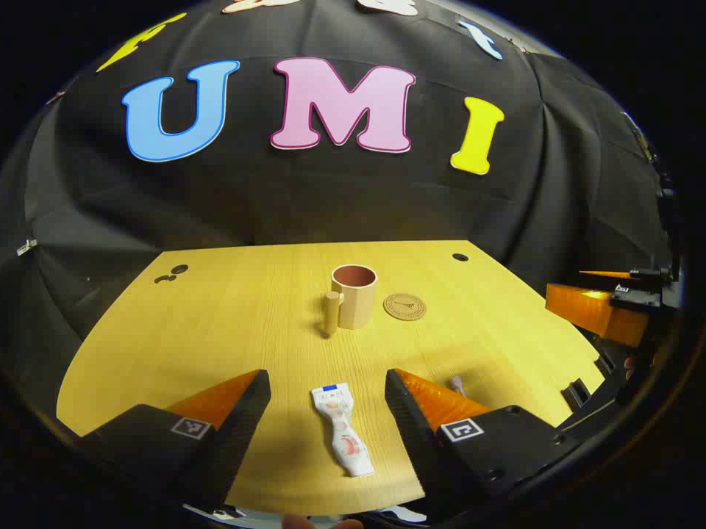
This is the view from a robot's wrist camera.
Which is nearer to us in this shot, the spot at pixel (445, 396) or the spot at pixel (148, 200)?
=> The spot at pixel (445, 396)
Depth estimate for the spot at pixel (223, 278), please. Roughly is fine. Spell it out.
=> Four hundred ninety-seven millimetres
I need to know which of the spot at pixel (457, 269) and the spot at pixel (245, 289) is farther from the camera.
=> The spot at pixel (457, 269)
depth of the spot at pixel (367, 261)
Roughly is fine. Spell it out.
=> Six hundred thirty-three millimetres
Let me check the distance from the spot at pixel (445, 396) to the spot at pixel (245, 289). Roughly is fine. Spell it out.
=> Four hundred sixty-five millimetres
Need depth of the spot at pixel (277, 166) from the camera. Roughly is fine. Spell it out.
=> Five hundred fifteen millimetres
